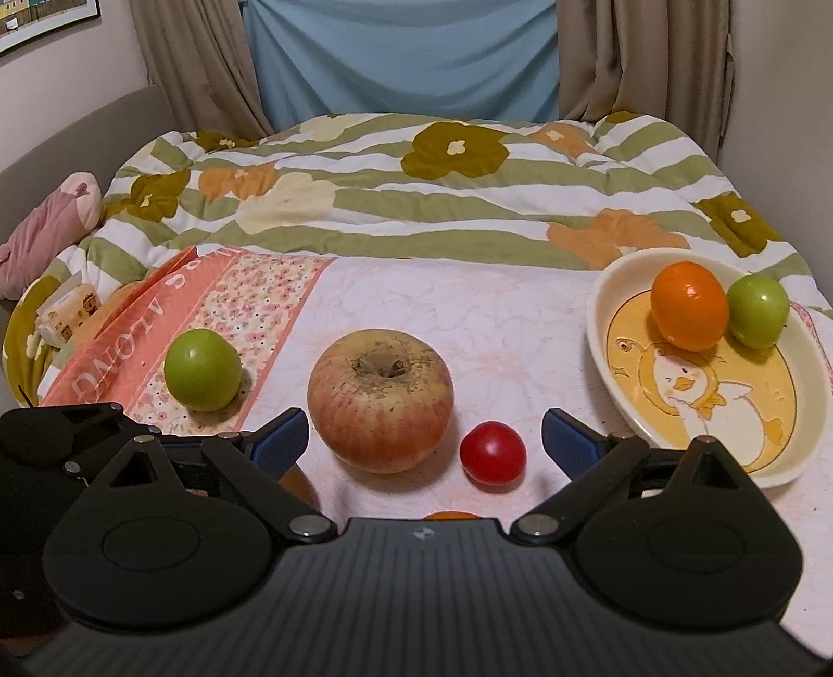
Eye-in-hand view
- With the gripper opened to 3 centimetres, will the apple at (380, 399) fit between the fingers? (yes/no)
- no
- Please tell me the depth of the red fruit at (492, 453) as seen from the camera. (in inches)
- 7.0 inches
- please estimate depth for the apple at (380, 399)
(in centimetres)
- 16.2 centimetres
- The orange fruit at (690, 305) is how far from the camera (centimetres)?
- 19.9 centimetres
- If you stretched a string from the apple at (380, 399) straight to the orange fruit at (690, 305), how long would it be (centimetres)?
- 19.2 centimetres
